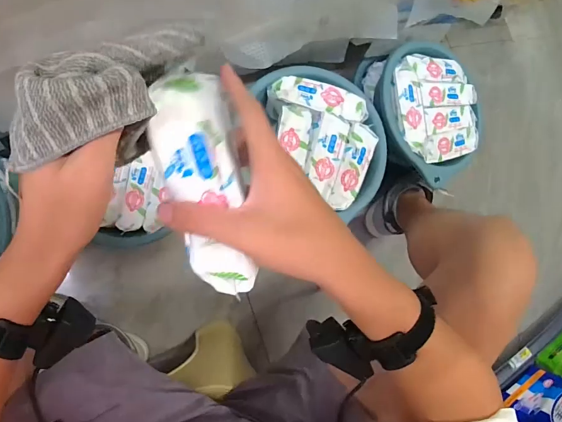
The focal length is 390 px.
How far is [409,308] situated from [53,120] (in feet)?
0.91

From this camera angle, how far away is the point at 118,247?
671mm

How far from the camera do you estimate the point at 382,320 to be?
0.917 ft

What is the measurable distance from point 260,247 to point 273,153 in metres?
0.07

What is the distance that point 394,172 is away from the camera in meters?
0.81

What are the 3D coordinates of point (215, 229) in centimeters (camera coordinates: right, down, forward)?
(-4.3, 1.2, 25.5)

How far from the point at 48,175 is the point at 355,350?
0.27 m

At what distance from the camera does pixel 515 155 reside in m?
0.99

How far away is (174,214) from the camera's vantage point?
0.864ft

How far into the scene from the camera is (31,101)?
16.1 centimetres

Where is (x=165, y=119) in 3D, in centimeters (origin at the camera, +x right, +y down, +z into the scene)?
(-7.2, -5.9, 23.6)

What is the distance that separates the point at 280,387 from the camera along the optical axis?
46.3cm

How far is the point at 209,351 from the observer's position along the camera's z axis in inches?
25.34

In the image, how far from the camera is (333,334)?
0.31m

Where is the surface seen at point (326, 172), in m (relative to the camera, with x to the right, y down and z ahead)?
(0.076, -0.063, 0.639)

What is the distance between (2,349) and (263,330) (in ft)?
2.04

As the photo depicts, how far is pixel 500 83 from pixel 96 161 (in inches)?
46.14
